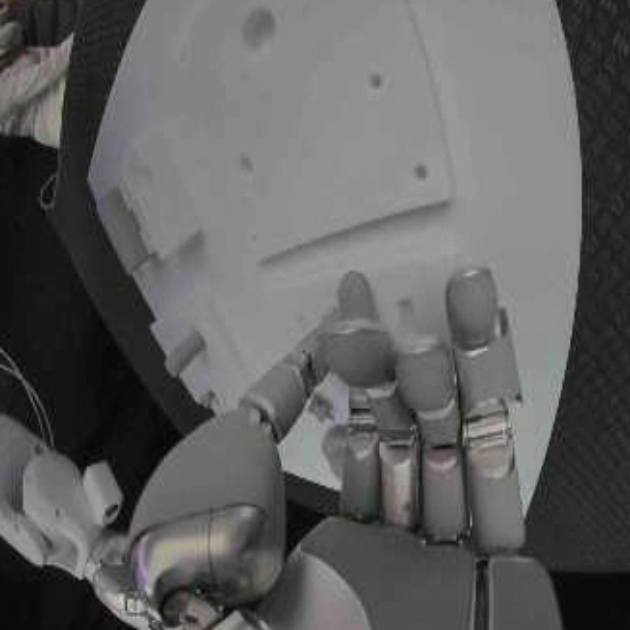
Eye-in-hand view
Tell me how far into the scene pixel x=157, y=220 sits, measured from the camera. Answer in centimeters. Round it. 16 centimeters or so.
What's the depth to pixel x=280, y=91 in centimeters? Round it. Close to 10 centimeters.
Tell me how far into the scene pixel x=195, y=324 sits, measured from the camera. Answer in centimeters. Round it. Pixel x=195, y=324 sits about 22 centimeters away.
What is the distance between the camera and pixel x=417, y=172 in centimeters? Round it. About 9 centimeters.
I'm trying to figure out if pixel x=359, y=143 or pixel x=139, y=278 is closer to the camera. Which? I'd say pixel x=359, y=143.
